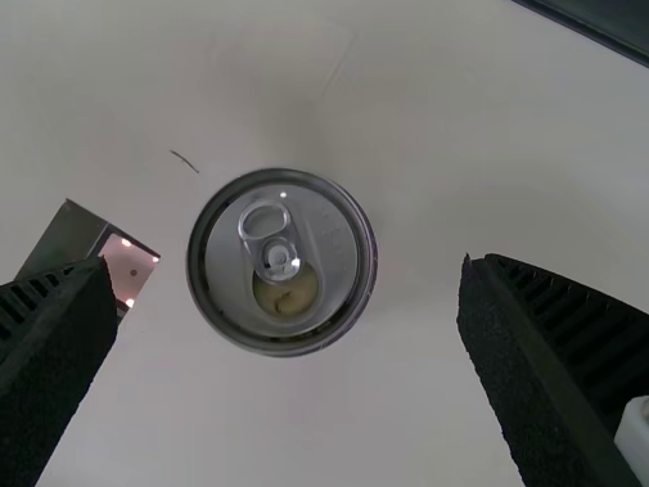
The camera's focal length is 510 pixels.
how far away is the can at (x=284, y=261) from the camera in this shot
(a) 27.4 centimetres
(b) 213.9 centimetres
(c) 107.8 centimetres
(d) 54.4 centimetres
(a) 27.4 centimetres

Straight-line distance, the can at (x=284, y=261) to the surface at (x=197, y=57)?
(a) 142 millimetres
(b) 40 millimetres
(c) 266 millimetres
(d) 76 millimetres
(a) 142 millimetres

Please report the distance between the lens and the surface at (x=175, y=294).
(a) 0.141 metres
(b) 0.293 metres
(b) 0.293 metres

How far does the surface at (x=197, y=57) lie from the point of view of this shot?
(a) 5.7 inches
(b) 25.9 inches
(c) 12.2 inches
(c) 12.2 inches

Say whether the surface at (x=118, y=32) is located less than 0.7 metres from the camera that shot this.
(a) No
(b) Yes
(b) Yes

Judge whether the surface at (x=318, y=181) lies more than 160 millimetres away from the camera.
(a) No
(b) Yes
(b) Yes

